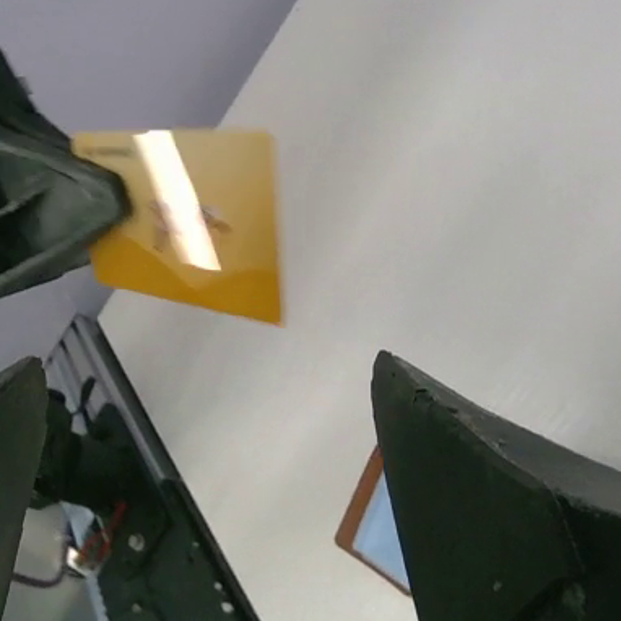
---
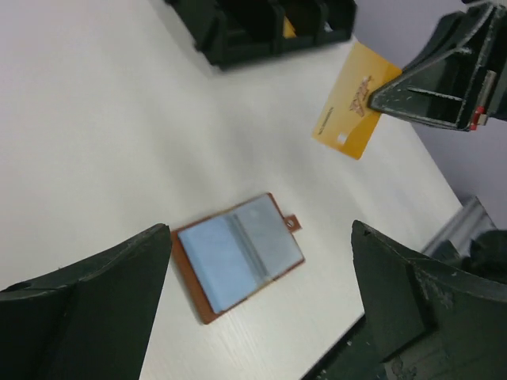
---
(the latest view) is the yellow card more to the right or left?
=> right
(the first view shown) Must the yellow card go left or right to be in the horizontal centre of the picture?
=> right
